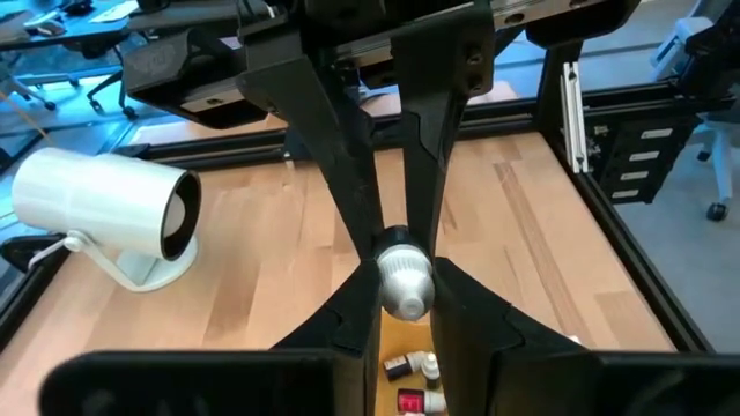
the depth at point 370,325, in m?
0.07 metres

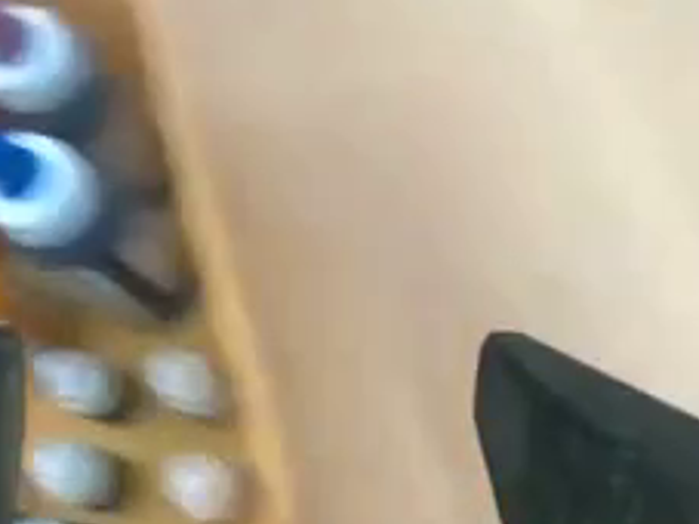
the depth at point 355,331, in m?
0.33 metres

